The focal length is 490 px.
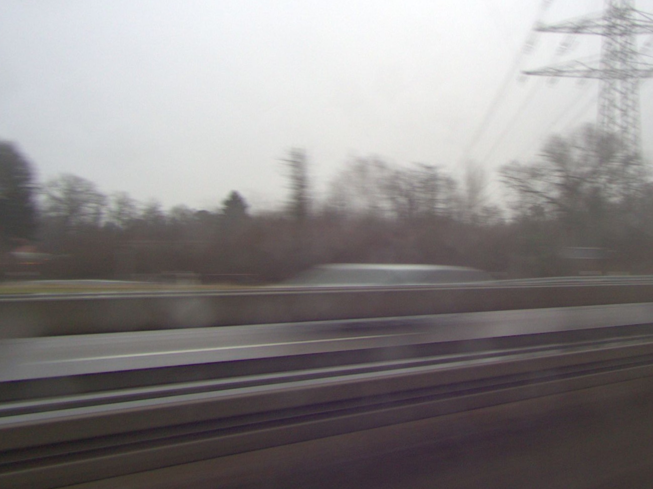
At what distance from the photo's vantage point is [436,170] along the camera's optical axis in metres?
53.6

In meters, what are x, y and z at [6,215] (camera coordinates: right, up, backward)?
(-43.46, 3.81, -72.96)

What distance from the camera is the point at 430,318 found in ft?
11.1

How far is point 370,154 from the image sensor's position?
64751 mm

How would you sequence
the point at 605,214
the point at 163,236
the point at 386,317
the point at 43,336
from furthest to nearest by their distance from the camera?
the point at 163,236, the point at 605,214, the point at 386,317, the point at 43,336

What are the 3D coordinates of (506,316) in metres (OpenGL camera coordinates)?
(1.49, -0.58, -3.96)

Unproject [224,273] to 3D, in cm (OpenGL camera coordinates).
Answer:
(-852, -236, -4297)

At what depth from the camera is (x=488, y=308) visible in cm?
369

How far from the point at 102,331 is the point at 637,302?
4475mm

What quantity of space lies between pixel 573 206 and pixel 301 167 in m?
31.6

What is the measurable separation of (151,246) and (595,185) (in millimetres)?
50155

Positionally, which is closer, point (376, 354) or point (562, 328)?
point (376, 354)

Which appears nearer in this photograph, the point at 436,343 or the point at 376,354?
the point at 376,354

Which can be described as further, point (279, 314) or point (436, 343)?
point (436, 343)

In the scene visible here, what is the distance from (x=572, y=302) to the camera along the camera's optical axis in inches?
160

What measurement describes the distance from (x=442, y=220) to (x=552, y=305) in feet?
147

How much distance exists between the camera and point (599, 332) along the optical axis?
16.4ft

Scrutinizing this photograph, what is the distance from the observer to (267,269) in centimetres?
4777

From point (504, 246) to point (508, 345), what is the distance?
45.1 meters

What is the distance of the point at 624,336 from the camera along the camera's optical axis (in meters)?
4.35

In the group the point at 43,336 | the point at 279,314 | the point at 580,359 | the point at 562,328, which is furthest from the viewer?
the point at 562,328

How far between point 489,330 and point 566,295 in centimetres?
75

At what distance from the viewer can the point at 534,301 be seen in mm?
3852
